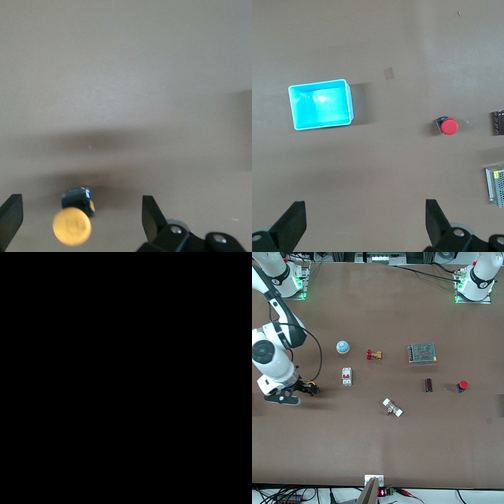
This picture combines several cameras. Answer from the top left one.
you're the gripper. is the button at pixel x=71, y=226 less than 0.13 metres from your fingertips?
Yes

